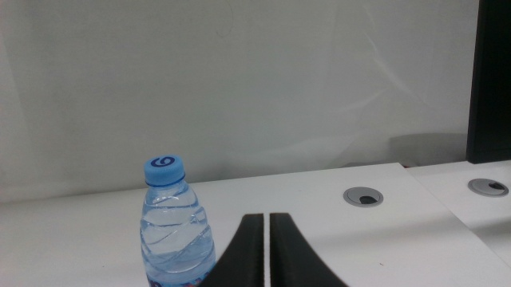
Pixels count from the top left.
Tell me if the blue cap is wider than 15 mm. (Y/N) Y
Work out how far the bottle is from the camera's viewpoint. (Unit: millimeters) 286 mm
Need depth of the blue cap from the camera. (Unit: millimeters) 274 mm
